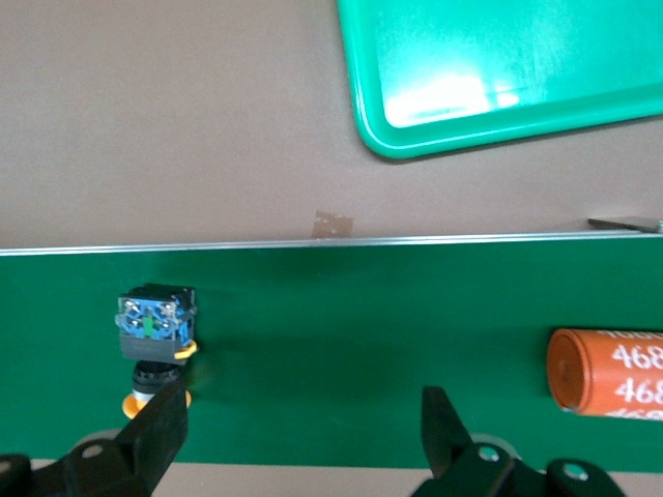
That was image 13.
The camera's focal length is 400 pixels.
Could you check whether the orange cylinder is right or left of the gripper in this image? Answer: Right.
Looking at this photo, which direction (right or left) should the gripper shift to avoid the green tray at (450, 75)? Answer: Left.
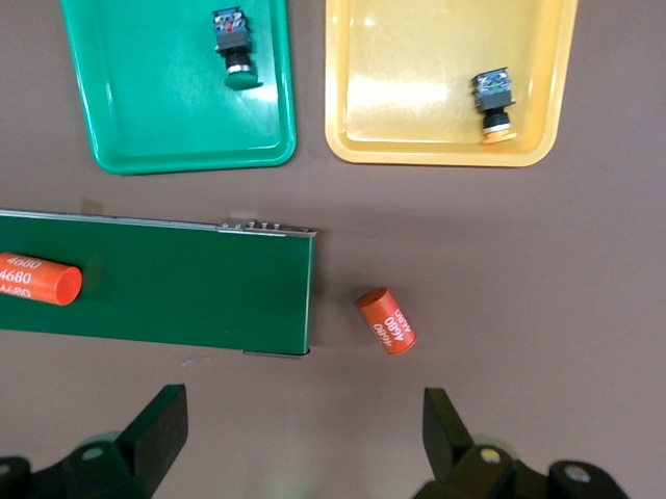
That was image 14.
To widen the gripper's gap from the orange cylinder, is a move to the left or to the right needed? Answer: Right.
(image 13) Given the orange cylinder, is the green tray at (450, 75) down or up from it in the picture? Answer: Up.
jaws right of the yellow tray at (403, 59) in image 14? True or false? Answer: False.
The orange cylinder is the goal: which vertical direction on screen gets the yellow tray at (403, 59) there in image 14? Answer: Down.
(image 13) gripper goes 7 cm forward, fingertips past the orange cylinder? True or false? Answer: True.
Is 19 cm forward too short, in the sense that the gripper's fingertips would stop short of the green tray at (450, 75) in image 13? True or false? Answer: False.
